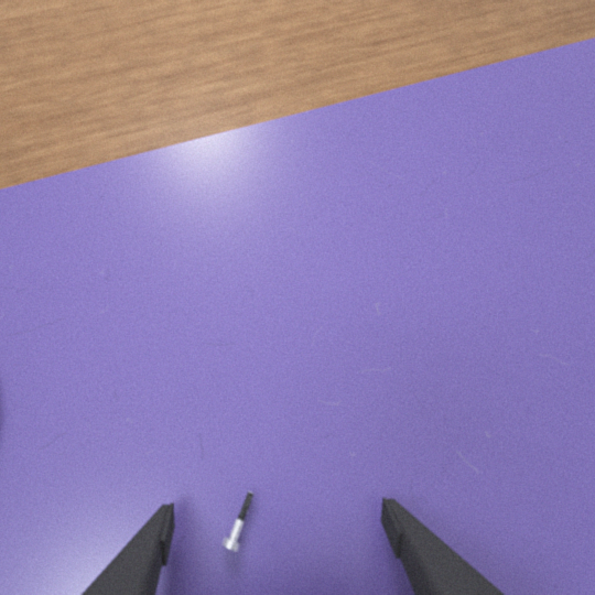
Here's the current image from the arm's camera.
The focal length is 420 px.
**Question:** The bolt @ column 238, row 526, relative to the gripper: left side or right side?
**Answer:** Left, as far as I can tell.

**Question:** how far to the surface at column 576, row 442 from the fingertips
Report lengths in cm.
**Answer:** The gap is 10.9cm.

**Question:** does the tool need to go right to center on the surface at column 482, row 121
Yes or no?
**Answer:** Yes

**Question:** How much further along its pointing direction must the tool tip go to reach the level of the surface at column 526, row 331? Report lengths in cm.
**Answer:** Something like 4.1cm.

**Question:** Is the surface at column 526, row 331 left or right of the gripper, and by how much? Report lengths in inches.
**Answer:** Approximately 4.0in right.

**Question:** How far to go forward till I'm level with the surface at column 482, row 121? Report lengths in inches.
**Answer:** The surface at column 482, row 121: 4.5in.

